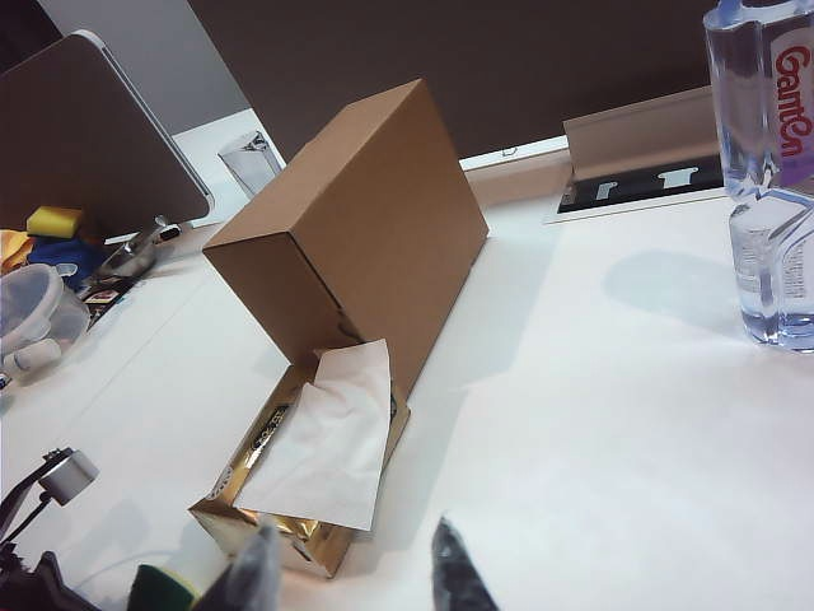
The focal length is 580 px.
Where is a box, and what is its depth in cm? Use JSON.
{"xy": [358, 243], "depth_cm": 42.0}
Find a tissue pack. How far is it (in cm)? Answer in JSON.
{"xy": [307, 472], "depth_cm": 36.7}
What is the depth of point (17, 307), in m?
0.866
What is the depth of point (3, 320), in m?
0.854
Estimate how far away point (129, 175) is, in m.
0.965
